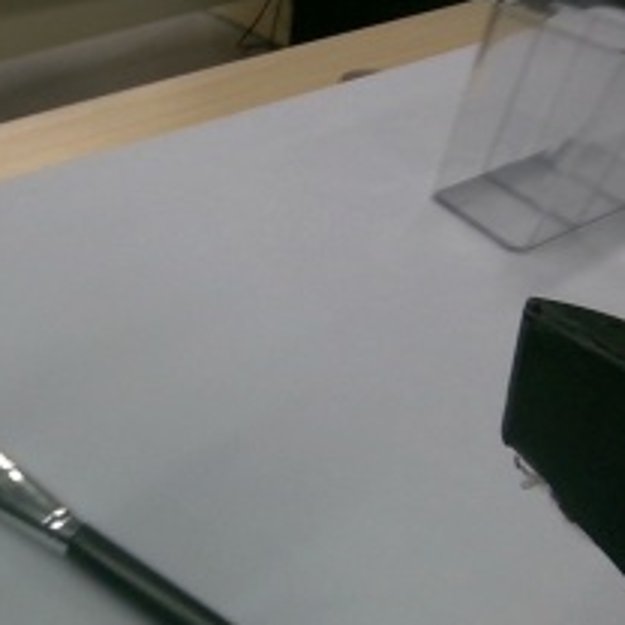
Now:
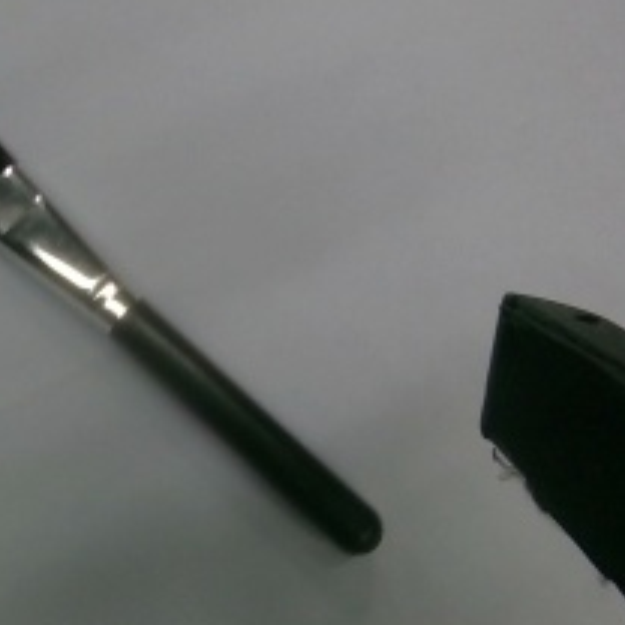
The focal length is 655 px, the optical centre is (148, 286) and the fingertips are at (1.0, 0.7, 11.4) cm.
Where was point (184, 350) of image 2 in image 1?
[128, 566]
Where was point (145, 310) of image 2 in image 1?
[92, 531]
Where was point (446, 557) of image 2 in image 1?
out of view
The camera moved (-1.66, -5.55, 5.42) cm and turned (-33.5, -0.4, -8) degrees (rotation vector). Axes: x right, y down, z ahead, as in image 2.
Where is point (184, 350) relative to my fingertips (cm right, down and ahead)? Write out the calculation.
In image 1: (128, 566)
Lens distortion: small
With the camera's turn undone = (128, 566) rotated by (33.5, 0.4, 8) degrees = (124, 163)
Parallax in y = 163 - 350 = -187 px
Pixels from centre = 163 - 286 = -123 px
Depth = (focal length × move down - pixels from centre × move ahead) / parallax = (655 × (-5.55) - (-123) × 5.42) / (-187) = (-3635.25 - (-666.66)) / (-187) = -2968.59 / (-187) = 15.9 cm
Right of the camera = (x - centre x) × depth / focal length = (184 - 148) × 15.9 / 655 = 0.9 cm
Down from the camera = (y - centre y) × depth / focal length = (350 - 286) × 15.9 / 655 = 1.6 cm
From the fingertips = (right, down, depth) - fingertips = (0.9, 1.6, 15.9) - (1.0, 0.7, 11.4) = (-0.1, 0.9, 4.5) cm
Between the fingers? no
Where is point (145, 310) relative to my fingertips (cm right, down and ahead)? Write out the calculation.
In image 1: (92, 531)
Lens distortion: small
With the camera's turn undone = (92, 531) rotated by (33.5, 0.4, 8) degrees = (93, 127)
Parallax in y = 127 - 310 = -183 px
Pixels from centre = 127 - 286 = -159 px
Depth = (focal length × move down - pixels from centre × move ahead) / parallax = (655 × (-5.55) - (-159) × 5.42) / (-183) = (-3635.25 - (-861.78)) / (-183) = -2773.47 / (-183) = 15.2 cm
Right of the camera = (x - centre x) × depth / focal length = (145 - 148) × 15.2 / 655 = -0.1 cm
Down from the camera = (y - centre y) × depth / focal length = (310 - 286) × 15.2 / 655 = 0.6 cm
From the fingertips = (right, down, depth) - fingertips = (-0.1, 0.6, 15.2) - (1.0, 0.7, 11.4) = (-1.1, -0.1, 3.8) cm
Between the fingers? no
